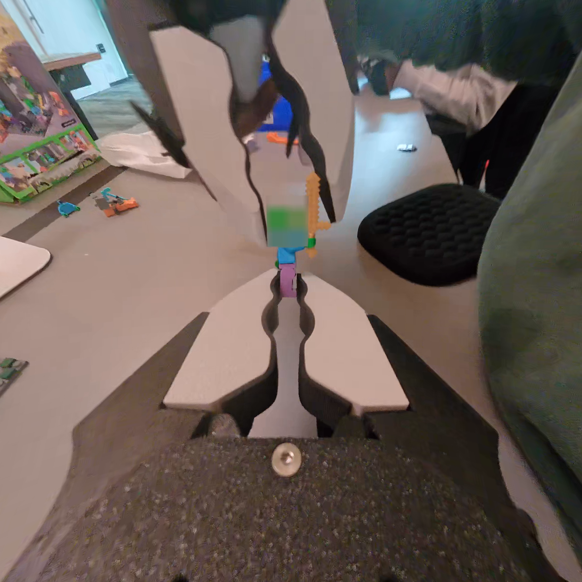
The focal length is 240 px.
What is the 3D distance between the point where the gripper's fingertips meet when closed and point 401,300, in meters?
0.137

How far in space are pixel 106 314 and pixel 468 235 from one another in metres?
0.372

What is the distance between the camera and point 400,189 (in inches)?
14.01

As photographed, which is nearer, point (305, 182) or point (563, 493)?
point (563, 493)

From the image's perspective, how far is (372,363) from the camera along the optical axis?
0.246 feet

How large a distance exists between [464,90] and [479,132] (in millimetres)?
162

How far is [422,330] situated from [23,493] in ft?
0.970

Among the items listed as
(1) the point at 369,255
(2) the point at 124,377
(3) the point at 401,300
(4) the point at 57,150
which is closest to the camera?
(2) the point at 124,377

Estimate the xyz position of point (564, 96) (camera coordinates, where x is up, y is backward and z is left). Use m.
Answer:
(0.121, -0.153, -0.171)

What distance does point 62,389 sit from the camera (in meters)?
0.190

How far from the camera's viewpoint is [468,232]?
0.839 ft

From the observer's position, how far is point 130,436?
56mm

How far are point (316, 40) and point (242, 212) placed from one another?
0.078 metres

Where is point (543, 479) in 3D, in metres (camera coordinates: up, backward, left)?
(-0.102, -0.132, -0.137)

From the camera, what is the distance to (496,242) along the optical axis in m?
0.186

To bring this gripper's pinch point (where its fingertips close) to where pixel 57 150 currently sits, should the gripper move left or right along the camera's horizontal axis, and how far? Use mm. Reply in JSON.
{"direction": "left", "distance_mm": 407}

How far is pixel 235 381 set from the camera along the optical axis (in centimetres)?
6.8

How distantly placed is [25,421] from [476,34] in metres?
0.452

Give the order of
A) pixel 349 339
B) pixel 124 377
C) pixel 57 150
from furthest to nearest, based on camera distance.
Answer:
pixel 57 150 > pixel 124 377 > pixel 349 339

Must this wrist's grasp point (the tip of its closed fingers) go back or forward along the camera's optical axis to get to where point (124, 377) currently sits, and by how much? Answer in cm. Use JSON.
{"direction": "forward", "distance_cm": 5.1}

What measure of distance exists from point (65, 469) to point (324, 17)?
0.283 meters

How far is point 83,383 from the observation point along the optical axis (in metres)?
0.193

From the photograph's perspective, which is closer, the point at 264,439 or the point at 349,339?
the point at 264,439

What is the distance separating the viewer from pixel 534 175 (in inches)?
6.33

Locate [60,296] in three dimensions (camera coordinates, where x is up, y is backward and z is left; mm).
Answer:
(-6, -255, 241)

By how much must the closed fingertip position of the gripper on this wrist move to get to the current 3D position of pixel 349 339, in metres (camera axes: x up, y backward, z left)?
(-0.026, 0.060, -0.021)

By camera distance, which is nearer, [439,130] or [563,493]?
[563,493]
